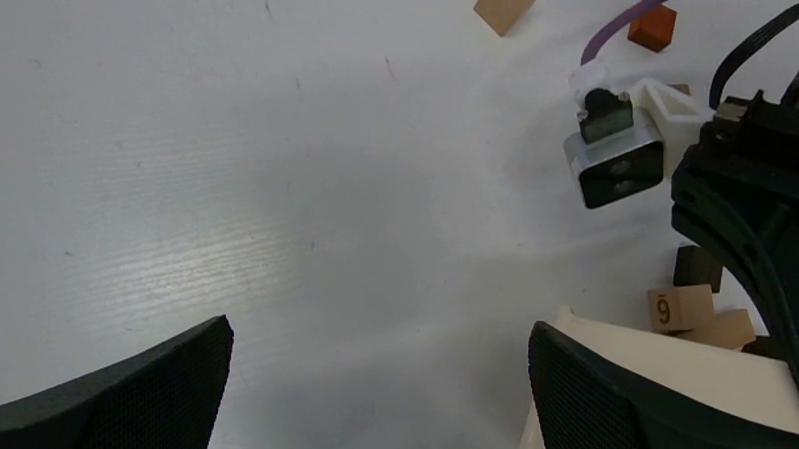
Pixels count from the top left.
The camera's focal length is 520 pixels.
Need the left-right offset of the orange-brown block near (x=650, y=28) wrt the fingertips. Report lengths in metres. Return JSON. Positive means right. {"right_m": 0.196}
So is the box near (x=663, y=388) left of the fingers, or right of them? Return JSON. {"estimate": "right"}
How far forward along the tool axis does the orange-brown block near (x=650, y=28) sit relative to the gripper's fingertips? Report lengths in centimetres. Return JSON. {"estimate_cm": 31.1}
